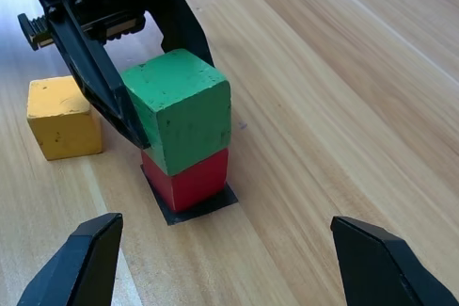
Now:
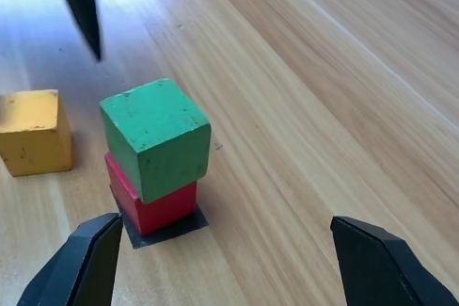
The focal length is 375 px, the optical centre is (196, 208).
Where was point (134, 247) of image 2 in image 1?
[169, 223]
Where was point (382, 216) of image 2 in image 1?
[407, 188]
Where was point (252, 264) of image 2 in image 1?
[283, 237]
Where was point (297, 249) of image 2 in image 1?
[326, 222]
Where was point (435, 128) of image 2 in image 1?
[458, 101]
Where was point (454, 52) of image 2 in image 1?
out of view
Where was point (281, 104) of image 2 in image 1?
[303, 83]
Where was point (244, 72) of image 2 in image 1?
[264, 52]
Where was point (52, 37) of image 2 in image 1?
hidden
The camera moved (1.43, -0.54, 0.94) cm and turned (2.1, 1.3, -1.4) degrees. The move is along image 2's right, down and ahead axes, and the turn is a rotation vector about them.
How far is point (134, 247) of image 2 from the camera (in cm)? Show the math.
Same point in image 1: (169, 223)
Lens distortion: small
With the camera's turn undone = (169, 223) rotated by (-2.1, -1.3, 1.4) degrees = (160, 236)
Shift in x = 160 - 134 = 26 px
Pixels from centre = 160 - 196 = -36 px
Depth = (focal length · move right - pixels from centre · move ahead) / shift = (375 · 1.43 - (-36) · 0.94) / 26 = (536.25 - (-33.84)) / 26 = 570.09 / 26 = 21.9 cm
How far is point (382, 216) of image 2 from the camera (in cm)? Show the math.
Same point in image 1: (407, 188)
Lens distortion: small
With the camera's turn undone = (407, 188) rotated by (-2.1, -1.3, 1.4) degrees = (396, 207)
Shift in x = 396 - 382 = 14 px
Pixels from centre = 396 - 196 = 200 px
Depth = (focal length · move right - pixels from centre · move ahead) / shift = (375 · 1.43 - 200 · 0.94) / 14 = (536.25 - 188) / 14 = 348.25 / 14 = 24.9 cm
